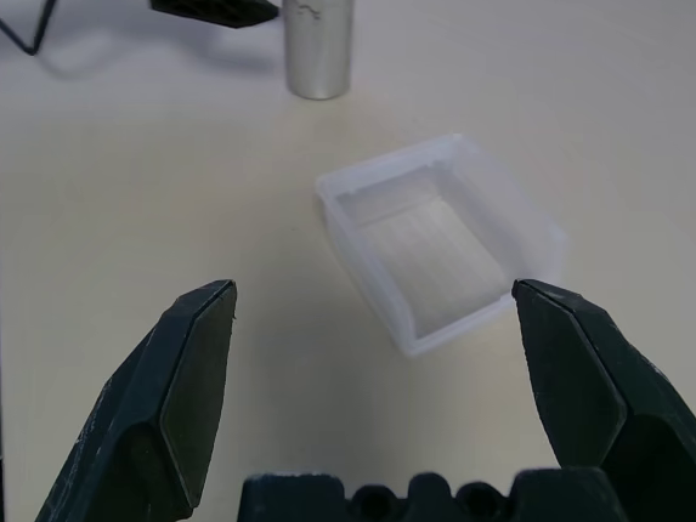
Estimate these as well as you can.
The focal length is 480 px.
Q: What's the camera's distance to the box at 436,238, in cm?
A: approx. 29.2 cm
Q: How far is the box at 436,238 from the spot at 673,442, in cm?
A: approx. 22.4 cm
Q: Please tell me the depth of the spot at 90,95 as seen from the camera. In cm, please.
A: approx. 37.3 cm
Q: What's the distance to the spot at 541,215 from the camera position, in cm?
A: approx. 28.6 cm
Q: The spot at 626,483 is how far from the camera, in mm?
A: approx. 81 mm
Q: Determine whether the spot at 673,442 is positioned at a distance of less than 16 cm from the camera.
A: yes
